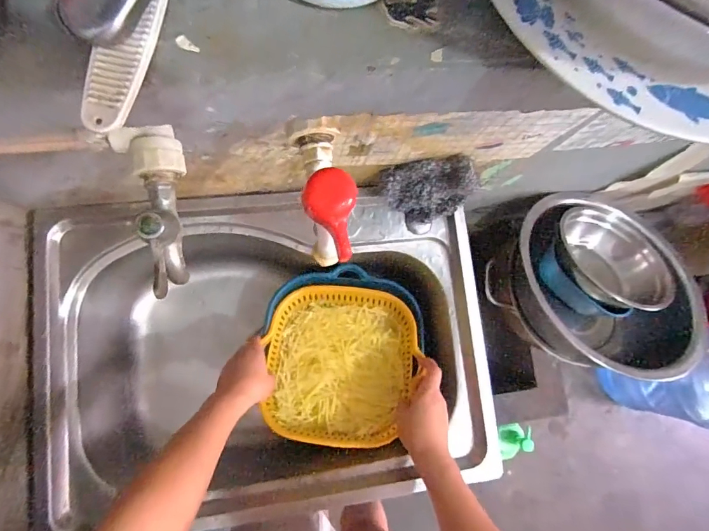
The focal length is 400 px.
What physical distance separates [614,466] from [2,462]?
178.8 centimetres

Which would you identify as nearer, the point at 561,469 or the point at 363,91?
the point at 363,91

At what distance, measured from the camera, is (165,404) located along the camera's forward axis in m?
0.642

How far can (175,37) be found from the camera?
149mm

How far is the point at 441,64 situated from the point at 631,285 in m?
0.752

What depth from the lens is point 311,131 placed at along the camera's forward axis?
0.894 ft

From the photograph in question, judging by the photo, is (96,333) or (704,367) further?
(704,367)

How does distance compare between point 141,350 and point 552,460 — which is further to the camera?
point 552,460

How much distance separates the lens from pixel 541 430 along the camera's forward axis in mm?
1363

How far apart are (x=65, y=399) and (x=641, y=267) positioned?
0.933 m

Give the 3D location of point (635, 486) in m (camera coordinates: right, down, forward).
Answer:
(1.058, 0.833, 1.487)

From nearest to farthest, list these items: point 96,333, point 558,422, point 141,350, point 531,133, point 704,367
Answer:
point 531,133, point 96,333, point 141,350, point 704,367, point 558,422

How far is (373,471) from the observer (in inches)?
21.99

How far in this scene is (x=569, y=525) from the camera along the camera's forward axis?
4.687ft

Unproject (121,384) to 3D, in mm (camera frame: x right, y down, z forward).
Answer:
(-360, 184, 609)

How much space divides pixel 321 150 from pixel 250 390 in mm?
340

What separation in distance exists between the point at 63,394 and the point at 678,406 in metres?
1.422

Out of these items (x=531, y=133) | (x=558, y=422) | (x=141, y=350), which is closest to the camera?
(x=531, y=133)

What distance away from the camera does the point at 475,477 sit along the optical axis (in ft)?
1.794

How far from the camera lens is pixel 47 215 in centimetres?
51.5

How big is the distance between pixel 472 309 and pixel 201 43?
504mm

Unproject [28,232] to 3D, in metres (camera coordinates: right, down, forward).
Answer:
(-0.421, -0.043, 0.511)

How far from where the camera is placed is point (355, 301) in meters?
0.679
